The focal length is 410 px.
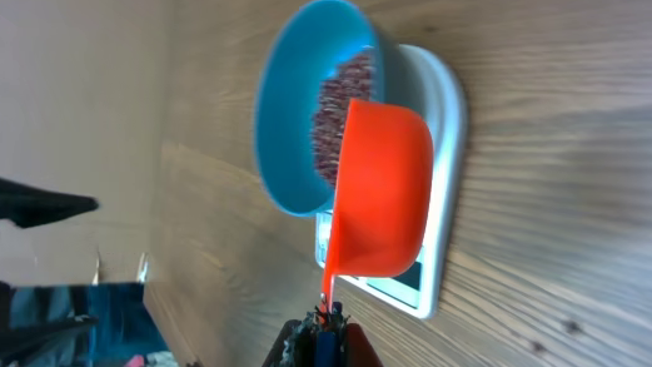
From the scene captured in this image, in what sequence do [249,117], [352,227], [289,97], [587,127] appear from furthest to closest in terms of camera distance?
[249,117], [289,97], [587,127], [352,227]

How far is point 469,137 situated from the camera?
0.32 m

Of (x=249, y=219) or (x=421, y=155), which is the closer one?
(x=421, y=155)

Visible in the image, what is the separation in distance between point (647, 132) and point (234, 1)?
659 mm

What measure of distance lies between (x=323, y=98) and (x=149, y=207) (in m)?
0.80

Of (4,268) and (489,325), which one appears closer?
(489,325)

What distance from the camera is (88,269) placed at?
0.99 m

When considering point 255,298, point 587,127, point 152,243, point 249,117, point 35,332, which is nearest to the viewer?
point 587,127

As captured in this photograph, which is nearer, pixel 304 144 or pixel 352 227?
pixel 352 227

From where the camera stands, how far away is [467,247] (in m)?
0.31

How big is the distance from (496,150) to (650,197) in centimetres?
10.0

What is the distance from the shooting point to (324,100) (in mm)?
384

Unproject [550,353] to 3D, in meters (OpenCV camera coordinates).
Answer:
(0.144, 0.110, 0.253)

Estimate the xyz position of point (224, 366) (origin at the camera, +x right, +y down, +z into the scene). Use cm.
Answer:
(-15.9, 28.7, 63.1)

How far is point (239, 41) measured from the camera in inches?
26.89

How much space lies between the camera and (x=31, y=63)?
2.701 feet

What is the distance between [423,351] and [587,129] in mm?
210

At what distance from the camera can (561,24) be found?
0.27m

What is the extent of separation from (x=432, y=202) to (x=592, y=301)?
122mm

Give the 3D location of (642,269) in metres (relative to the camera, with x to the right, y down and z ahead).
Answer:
(0.176, 0.048, 0.218)

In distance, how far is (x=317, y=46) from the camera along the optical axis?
14.40 inches

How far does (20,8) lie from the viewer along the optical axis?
2.590 feet

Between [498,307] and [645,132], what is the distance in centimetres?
14.4
